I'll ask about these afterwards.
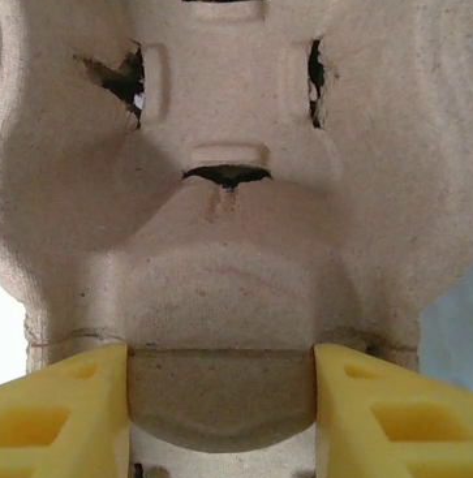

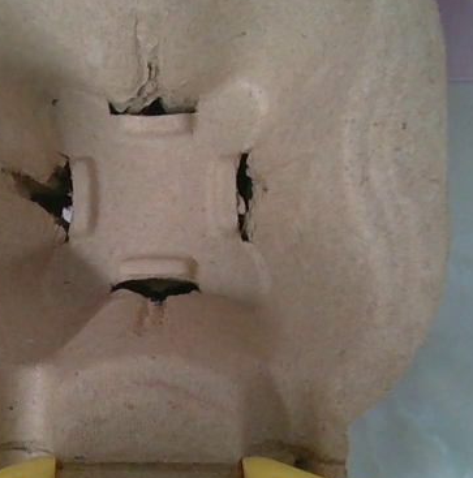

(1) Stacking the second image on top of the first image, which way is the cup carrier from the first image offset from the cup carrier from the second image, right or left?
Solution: right
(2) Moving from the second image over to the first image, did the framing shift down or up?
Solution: down
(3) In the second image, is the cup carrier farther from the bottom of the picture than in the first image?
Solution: no
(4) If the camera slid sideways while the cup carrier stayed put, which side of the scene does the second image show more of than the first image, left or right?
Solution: right
